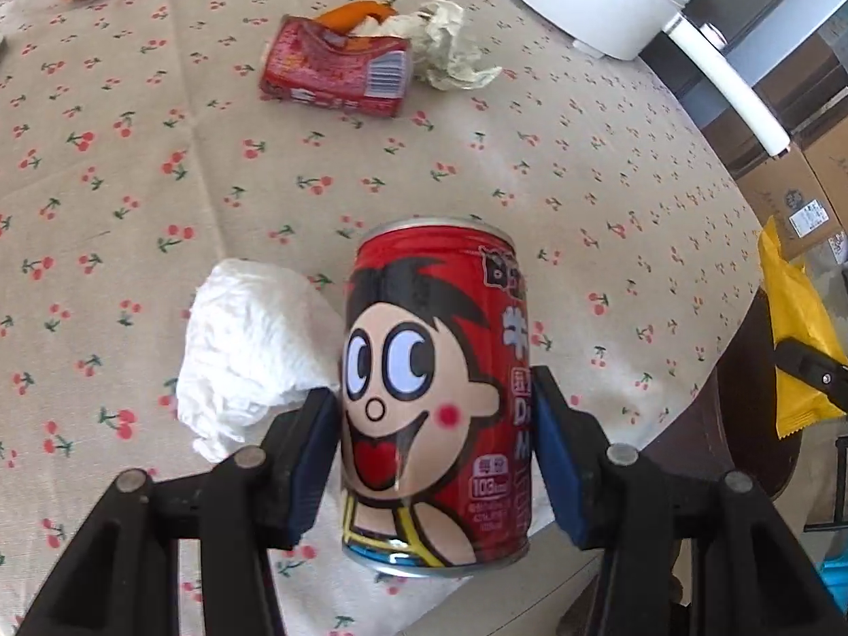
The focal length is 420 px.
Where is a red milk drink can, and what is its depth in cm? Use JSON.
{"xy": [434, 358], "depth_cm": 9.1}
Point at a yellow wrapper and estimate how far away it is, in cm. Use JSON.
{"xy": [793, 290], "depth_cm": 16.2}
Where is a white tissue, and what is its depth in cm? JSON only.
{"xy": [264, 336], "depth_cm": 11.5}
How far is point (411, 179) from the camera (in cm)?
23.3
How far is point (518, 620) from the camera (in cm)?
42.0
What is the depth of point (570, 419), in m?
0.088
